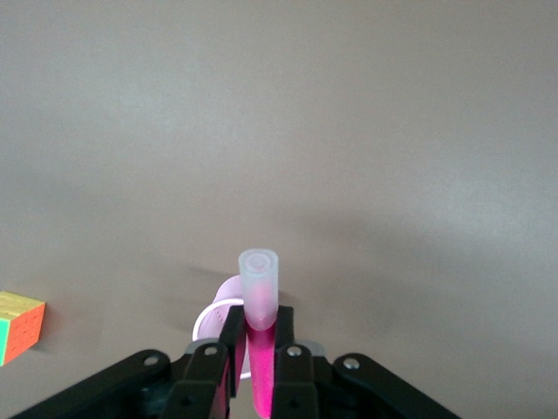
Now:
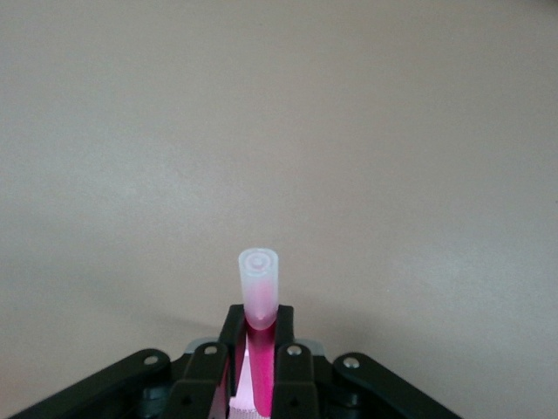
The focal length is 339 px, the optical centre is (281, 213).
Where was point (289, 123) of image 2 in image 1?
[278, 99]
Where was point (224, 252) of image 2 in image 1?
[226, 215]
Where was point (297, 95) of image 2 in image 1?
[286, 71]
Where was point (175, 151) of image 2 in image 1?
[179, 128]
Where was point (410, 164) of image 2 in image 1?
[388, 136]
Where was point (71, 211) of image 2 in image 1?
[100, 182]
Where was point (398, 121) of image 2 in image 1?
[380, 95]
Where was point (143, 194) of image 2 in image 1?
[156, 167]
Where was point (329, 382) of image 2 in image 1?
on the gripper
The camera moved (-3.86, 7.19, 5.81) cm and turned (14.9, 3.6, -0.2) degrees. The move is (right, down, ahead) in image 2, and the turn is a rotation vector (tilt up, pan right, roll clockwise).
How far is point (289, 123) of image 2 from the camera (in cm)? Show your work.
Same point in image 1: (278, 99)
Lens distortion: small
Without the rotation = (278, 99) rotated by (-14.9, -3.6, 0.2) degrees = (257, 191)
Disparity in y = 191 - 123 = 68 px
Pixels from centre = 191 - 213 = -22 px
Depth = (focal length · move down - pixels from centre · move ahead) / disparity = (339 · 7.19 - (-22) · 5.81) / 68 = (2437.41 - (-127.82)) / 68 = 2565.23 / 68 = 37.7 cm
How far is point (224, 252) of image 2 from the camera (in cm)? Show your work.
Same point in image 1: (226, 215)
Lens distortion: small
Without the rotation = (226, 215) rotated by (-14.9, -3.6, 0.2) degrees = (201, 306)
Disparity in y = 306 - 252 = 54 px
Pixels from centre = 306 - 213 = 93 px
Depth = (focal length · move down - pixels from centre · move ahead) / disparity = (339 · 7.19 - 93 · 5.81) / 54 = (2437.41 - 540.33) / 54 = 1897.08 / 54 = 35.1 cm
